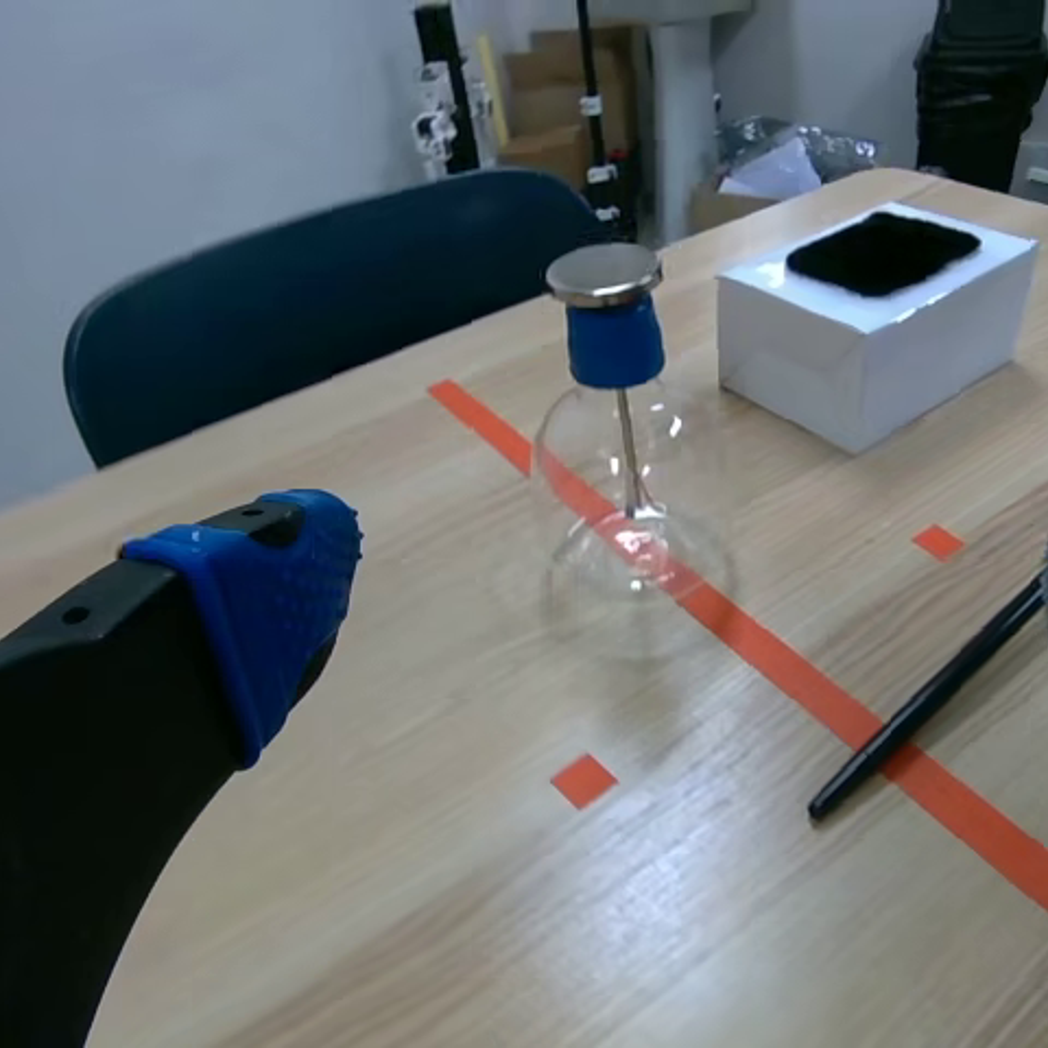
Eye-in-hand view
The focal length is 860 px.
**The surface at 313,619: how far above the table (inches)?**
8.6

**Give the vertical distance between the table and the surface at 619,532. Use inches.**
1.9

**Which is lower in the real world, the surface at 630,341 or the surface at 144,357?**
surface at 144,357

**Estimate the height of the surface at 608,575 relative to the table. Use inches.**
0.7

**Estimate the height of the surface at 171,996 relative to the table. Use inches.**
0.0

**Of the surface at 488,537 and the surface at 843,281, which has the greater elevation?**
surface at 843,281

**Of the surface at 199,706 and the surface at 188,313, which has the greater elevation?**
surface at 199,706

